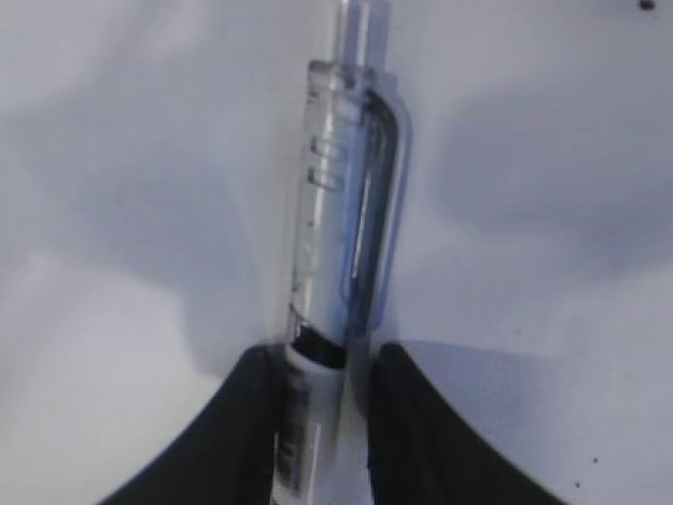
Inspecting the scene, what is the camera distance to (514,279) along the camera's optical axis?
0.376ft

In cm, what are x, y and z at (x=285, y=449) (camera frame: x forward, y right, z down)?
(11.3, -0.9, 3.6)

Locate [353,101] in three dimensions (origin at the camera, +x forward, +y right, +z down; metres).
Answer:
(0.097, 0.003, -0.024)

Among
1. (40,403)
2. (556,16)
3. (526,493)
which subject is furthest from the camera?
(40,403)

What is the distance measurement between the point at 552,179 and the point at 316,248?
4.3 cm

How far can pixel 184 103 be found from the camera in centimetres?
10.3

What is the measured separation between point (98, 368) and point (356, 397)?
5.1cm

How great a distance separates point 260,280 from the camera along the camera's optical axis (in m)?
0.114

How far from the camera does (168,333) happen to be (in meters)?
0.118

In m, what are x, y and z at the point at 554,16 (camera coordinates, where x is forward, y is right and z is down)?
(0.100, 0.035, -0.038)

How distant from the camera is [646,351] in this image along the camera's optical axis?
0.392ft

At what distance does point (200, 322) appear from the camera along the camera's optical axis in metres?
0.117

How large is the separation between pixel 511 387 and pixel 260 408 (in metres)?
0.053

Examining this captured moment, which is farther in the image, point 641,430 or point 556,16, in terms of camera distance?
point 641,430

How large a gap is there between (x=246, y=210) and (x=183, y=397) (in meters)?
0.041

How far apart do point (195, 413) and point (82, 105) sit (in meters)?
0.063

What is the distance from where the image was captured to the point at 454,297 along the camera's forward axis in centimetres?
11.6

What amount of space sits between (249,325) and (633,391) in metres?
0.076

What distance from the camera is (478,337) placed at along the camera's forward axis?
0.388 feet

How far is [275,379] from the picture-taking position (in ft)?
0.379

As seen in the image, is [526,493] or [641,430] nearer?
[526,493]

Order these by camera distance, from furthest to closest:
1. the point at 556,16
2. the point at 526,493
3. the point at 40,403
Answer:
1. the point at 40,403
2. the point at 556,16
3. the point at 526,493
